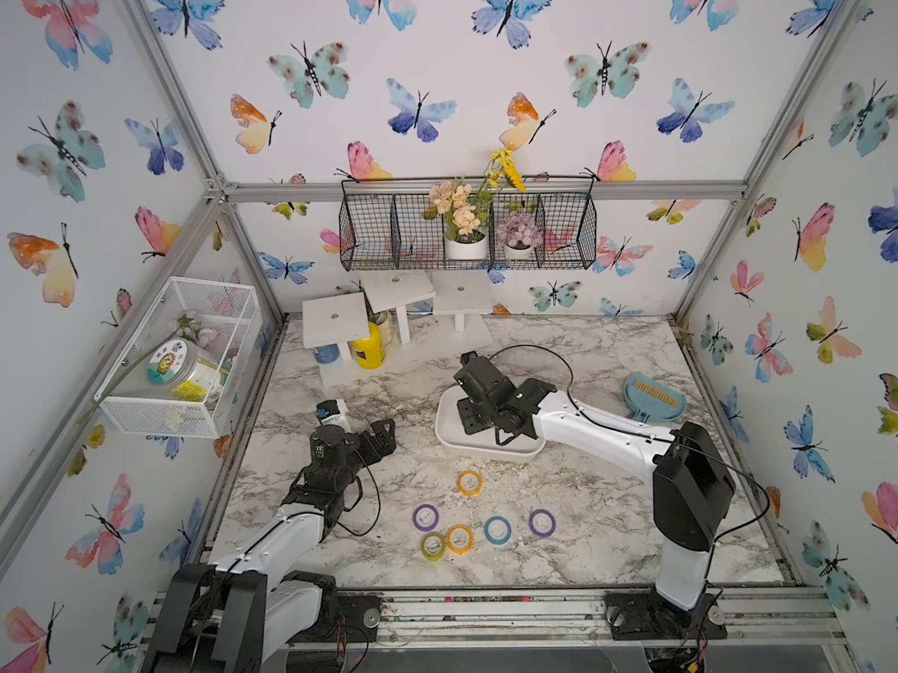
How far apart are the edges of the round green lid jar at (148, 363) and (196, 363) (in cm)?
8.4
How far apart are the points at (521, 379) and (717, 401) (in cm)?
51.9
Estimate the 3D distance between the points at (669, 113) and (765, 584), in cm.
94.6
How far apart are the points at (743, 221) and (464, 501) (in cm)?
91.3
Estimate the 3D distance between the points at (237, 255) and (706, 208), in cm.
115.6
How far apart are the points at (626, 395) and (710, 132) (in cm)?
59.4
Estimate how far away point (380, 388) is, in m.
1.078
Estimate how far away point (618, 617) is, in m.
0.749
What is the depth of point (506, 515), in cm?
87.6
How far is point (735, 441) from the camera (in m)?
1.030
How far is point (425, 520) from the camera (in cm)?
86.7
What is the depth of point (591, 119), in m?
0.862
